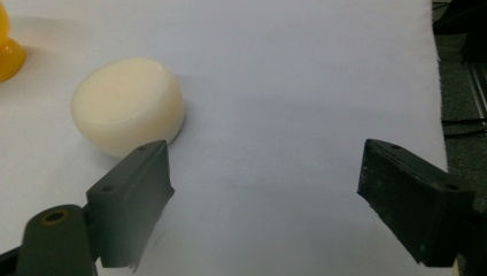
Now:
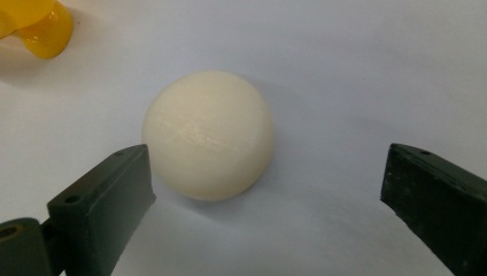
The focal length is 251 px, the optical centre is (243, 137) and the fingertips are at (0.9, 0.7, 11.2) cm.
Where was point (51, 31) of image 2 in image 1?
[4, 60]
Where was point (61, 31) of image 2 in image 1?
[14, 61]
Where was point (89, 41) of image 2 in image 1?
[38, 66]
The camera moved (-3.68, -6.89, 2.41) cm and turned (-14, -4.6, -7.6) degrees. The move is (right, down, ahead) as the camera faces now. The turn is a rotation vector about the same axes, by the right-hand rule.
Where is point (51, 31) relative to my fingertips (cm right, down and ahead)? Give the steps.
Same point in image 1: (4, 60)
Lens distortion: small
With the camera's turn undone = (4, 60) rotated by (14, 4.6, 7.6) degrees = (30, -38)
Shift in y = -38 - 31 = -69 px
Pixels from centre = -38 - 137 = -175 px
Depth = (focal length * move down - pixels from centre * move ahead) / shift = (251 * (-6.89) - (-175) * 2.41) / (-69) = (-1729.39 - (-421.75)) / (-69) = -1307.64 / (-69) = 19.0 cm
Right of the camera ~ -14.7 cm
Down from the camera ~ -8.1 cm
Offset = (right, down, depth) - fingertips = (-14.7, -8.1, 19.0) - (0.9, 0.7, 11.2) = (-15.6, -8.8, 7.8) cm
Between the fingers? no
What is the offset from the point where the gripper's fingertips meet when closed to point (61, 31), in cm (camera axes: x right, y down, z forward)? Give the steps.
Same point in image 1: (14, 61)
Lens distortion: small
With the camera's turn undone = (14, 61) rotated by (14, 4.6, 7.6) degrees = (40, -36)
Shift in y = -36 - 31 = -67 px
Pixels from centre = -36 - 137 = -173 px
Depth = (focal length * move down - pixels from centre * move ahead) / shift = (251 * (-6.89) - (-173) * 2.41) / (-67) = (-1729.39 - (-416.93)) / (-67) = -1312.46 / (-67) = 19.6 cm
Right of the camera ~ -14.4 cm
Down from the camera ~ -8.4 cm
Offset = (right, down, depth) - fingertips = (-14.4, -8.4, 19.6) - (0.9, 0.7, 11.2) = (-15.3, -9.1, 8.4) cm
Between the fingers? no
